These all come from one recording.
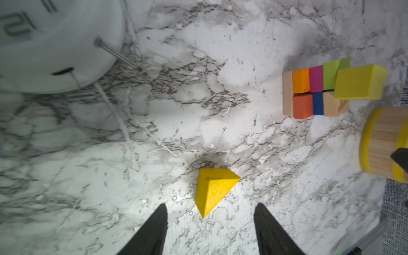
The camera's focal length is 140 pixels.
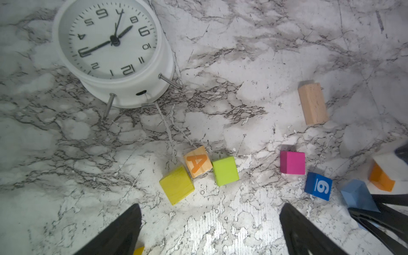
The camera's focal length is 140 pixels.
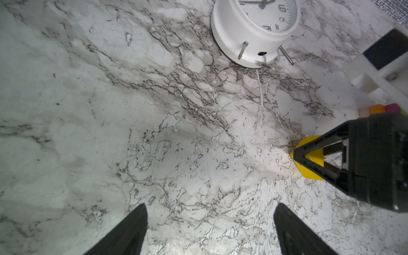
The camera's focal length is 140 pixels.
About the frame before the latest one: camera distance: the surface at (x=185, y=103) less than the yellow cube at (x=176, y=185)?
no
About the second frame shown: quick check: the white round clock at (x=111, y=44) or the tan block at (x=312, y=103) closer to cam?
white round clock
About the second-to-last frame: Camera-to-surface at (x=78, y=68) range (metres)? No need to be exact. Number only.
0.14
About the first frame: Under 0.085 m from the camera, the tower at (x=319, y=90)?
no
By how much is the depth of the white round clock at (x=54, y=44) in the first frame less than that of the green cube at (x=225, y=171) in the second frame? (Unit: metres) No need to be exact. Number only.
0.12
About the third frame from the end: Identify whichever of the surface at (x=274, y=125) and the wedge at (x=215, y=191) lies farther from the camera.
surface at (x=274, y=125)
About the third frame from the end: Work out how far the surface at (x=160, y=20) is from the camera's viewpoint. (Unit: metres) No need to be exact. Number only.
0.14
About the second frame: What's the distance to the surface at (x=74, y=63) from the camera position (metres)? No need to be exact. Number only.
0.14
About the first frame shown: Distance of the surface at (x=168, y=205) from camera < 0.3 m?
yes
